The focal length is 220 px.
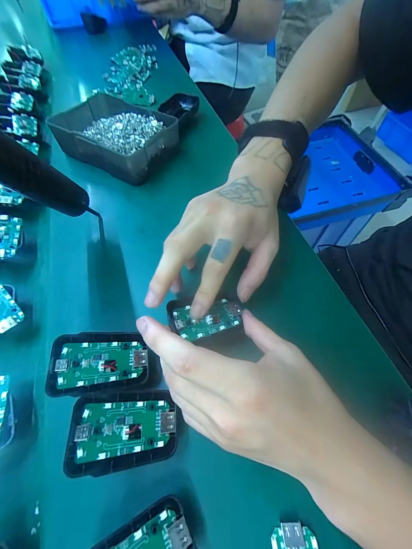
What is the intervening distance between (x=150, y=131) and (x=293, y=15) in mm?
1142

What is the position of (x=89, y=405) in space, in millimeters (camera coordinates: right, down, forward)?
(-81, 91, 155)

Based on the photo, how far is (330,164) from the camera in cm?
88.6

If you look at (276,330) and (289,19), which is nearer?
(276,330)

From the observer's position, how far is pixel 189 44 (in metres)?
0.714

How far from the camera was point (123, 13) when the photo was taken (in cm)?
64.9

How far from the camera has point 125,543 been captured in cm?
12.9

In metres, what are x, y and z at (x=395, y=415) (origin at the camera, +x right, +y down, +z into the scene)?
(0.137, 0.102, 0.161)

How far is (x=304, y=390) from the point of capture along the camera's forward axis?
0.462ft

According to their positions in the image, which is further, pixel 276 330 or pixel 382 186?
pixel 382 186

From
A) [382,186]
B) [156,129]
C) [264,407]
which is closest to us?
[264,407]

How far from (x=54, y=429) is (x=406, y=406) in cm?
28.2

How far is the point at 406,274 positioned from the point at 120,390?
0.339 meters

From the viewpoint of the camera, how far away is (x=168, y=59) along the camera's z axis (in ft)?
1.807

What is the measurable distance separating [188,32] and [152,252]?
86.3 centimetres

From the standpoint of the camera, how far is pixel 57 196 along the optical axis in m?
0.208

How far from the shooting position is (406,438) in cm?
14.8

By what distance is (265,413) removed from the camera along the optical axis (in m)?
0.124

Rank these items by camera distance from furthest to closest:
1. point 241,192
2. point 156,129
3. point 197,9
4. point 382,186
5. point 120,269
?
point 382,186, point 197,9, point 156,129, point 120,269, point 241,192

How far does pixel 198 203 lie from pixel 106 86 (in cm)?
46.7

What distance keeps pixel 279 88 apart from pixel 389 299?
283 millimetres

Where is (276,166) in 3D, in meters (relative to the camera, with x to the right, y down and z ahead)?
(0.069, -0.106, 0.217)

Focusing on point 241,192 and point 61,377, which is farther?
point 241,192
